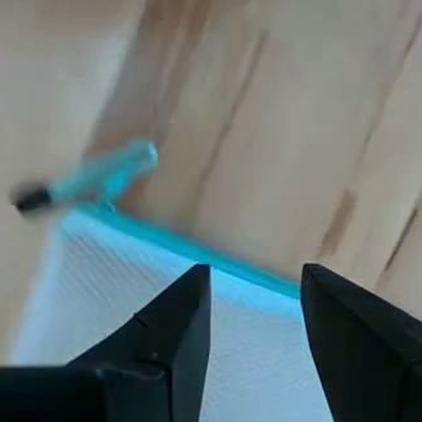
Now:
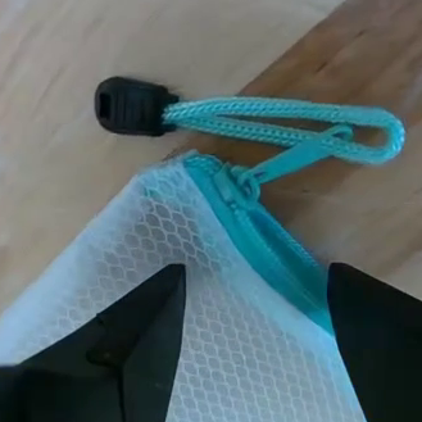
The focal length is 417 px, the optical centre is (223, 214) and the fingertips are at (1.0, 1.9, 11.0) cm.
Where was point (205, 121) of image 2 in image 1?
[73, 187]
